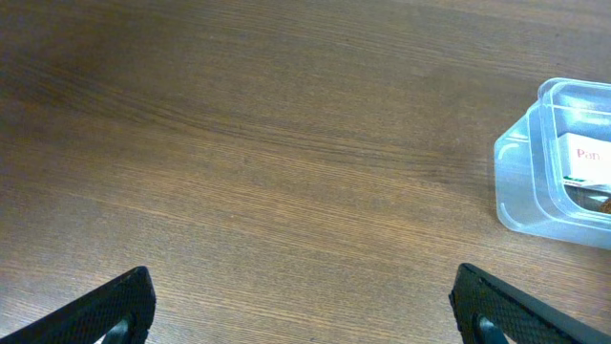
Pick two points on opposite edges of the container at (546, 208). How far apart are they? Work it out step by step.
Real size ~ 15.2 cm
Edges: (552, 79), (552, 237)
Apparent size = 237 - 79 = 158 px
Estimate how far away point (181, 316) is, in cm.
29.4
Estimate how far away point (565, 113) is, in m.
0.31
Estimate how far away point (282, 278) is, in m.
0.31
